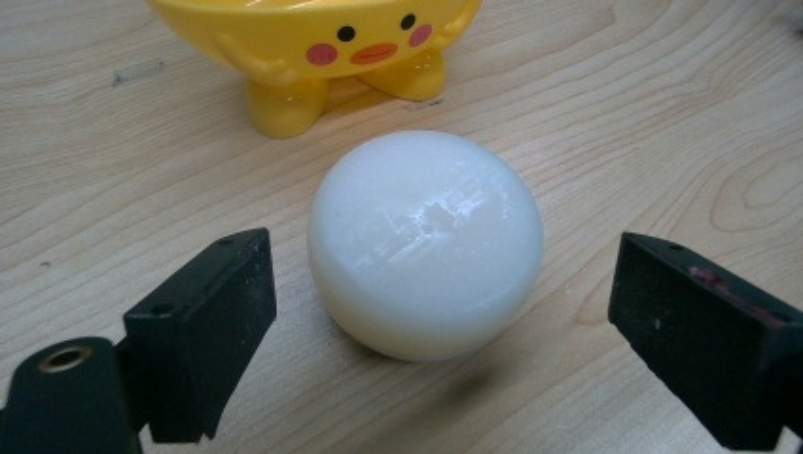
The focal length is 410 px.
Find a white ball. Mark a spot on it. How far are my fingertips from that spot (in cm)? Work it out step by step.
Where the fingertips would meet: at (436, 254), depth ≈ 11.4 cm
White ball: at (427, 239), depth ≈ 10.2 cm
Forward = object depth - fingertip depth = 10.2 - 11.4 = -1.2 cm
Right of the fingertips ≈ -0.3 cm
Down from the fingertips ≈ -0.5 cm
Distance = sqrt(forward^2 + right^2 + down^2) = sqrt((-1.2)^2 + (-0.3)^2 + (-0.5)^2) = 1.3 cm
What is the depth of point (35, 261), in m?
0.131
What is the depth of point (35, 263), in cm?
13.1
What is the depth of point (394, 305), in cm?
9.8
